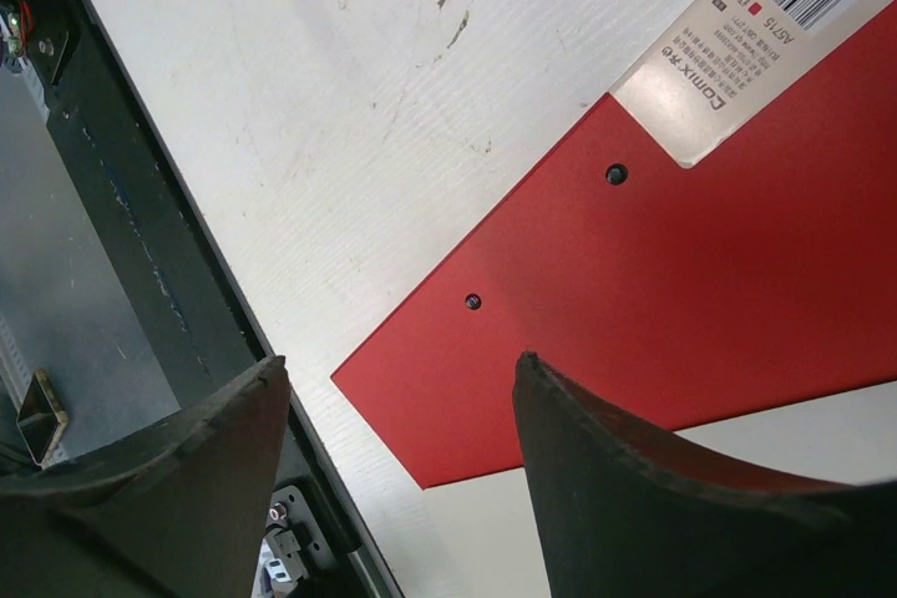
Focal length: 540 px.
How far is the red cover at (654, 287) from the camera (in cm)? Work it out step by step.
True span ≈ 13.3 cm
Edge pixels: (611, 98), (687, 426)
Span in pixels = sqrt((687 - 611)^2 + (426 - 98)^2) = 337 px
Depth = focal length * true span / span in pixels = 540 * 13.3 / 337 = 21.3 cm
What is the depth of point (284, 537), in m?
0.43
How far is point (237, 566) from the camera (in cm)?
10.4
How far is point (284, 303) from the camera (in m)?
0.37
